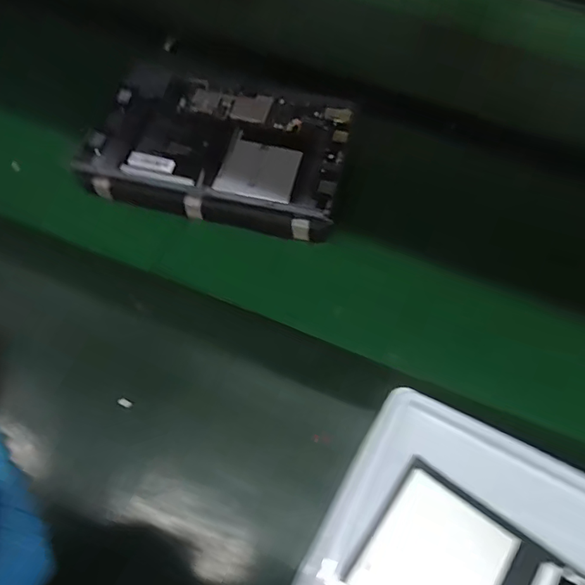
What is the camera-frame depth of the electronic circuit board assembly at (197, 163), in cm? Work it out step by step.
Edges: (88, 134), (338, 184)
Physical span across the line of sight ≈ 26.1 cm
Span in the image = √((338 - 88)² + (184 - 134)²) = 255 px
Focal length ≈ 510 px
Distance from the camera = focal length · physical span / span in the image = 510 · 26.1 / 255 = 52.2 cm
